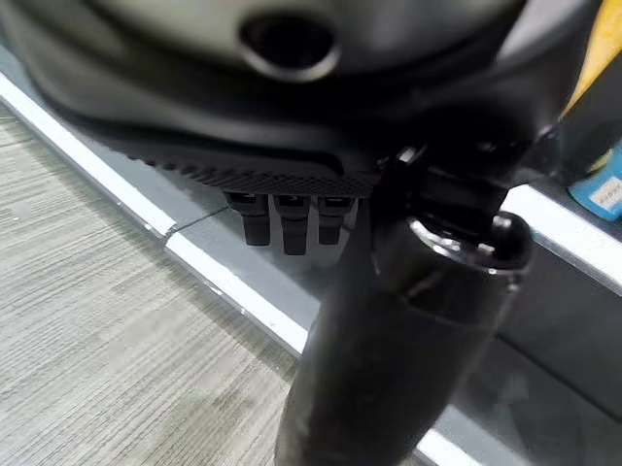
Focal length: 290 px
Q: How far away does point (107, 368) sit from the point where this was shot (cm)? Just the number.
A: 52.4
Q: Tell me which of point (469, 175) and point (366, 425) is more distant from the lens.
A: point (366, 425)
Q: Compute the norm of the vector from point (288, 177) to point (367, 150). (in cm) Just the number.
A: 2.1
Q: Distance of point (288, 177) from the lens (cm)? Just the number.
A: 7.5
Q: At what distance from the camera does point (232, 364) appear (cm)? Just the number.
A: 58.8
Q: quick q: point (367, 150) under 10 cm from the cam? (yes/no)
A: yes
Q: Under 20 cm from the camera, point (249, 447)? (yes/no)
A: no
